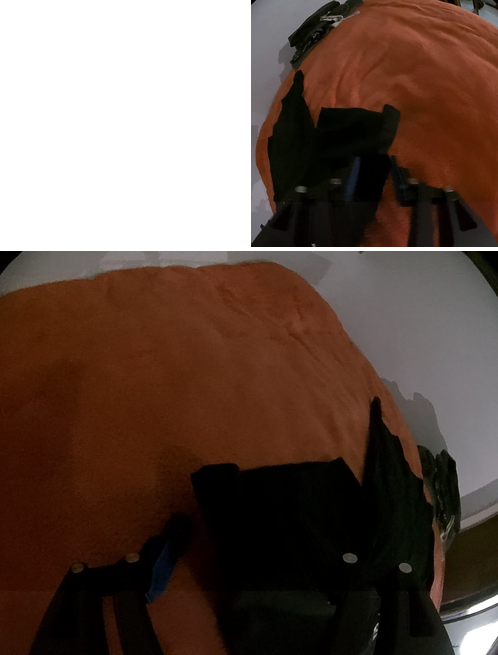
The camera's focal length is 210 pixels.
**Question:** Relative to the surface at (192, 387), how far back does the surface at (336, 437) sit?
**Answer:** 0.088 metres

**Question:** Which object has the greater depth, the surface at (152, 399) or the surface at (273, 428)?
**Answer:** The surface at (273, 428)

**Question:** depth check: the surface at (272, 316) beyond the surface at (122, 484)? True or false?
**Answer:** True

**Question:** Would you say the surface at (336, 307) sits under 0.4 metres away from the camera? True or false?
**Answer:** False

**Question:** Find the real distance, not the image one, between the surface at (192, 387) and the surface at (122, 484).
**Answer:** 0.088 metres

